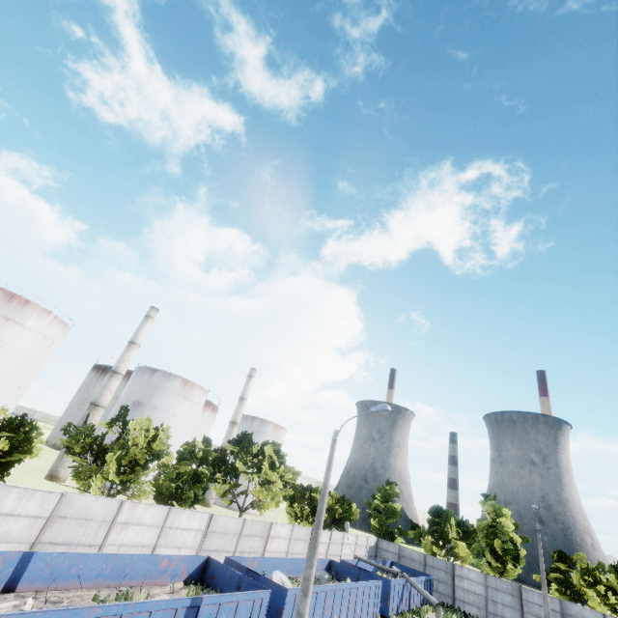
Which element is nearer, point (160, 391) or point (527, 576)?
point (160, 391)

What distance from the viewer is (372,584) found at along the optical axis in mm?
20844

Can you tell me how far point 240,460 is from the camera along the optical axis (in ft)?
86.0

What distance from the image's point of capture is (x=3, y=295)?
34531 mm

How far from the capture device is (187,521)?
18125 millimetres

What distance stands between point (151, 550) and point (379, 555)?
30494 millimetres

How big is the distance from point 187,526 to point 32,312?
33470 mm

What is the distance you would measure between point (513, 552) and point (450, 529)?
1199cm

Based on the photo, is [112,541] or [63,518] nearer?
[63,518]

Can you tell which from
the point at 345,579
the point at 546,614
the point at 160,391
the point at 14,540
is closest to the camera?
the point at 14,540

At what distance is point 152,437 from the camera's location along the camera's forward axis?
19.9 meters

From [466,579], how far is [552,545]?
2838 inches

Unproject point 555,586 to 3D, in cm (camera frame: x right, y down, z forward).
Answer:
(2440, 2746, 3056)

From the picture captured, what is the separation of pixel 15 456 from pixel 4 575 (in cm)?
582

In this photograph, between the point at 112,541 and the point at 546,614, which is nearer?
the point at 112,541

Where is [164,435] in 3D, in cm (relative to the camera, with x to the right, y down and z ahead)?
(-961, 845, 2056)

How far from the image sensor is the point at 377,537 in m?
37.2

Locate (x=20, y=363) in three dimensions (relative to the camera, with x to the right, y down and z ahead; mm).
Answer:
(-33173, 6279, 35562)

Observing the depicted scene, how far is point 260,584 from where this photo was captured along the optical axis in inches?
547

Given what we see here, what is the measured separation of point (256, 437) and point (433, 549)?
3763 cm

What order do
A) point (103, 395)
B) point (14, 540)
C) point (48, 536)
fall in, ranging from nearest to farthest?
point (14, 540)
point (48, 536)
point (103, 395)

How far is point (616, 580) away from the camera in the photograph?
101 feet

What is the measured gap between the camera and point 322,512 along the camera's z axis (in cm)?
1249
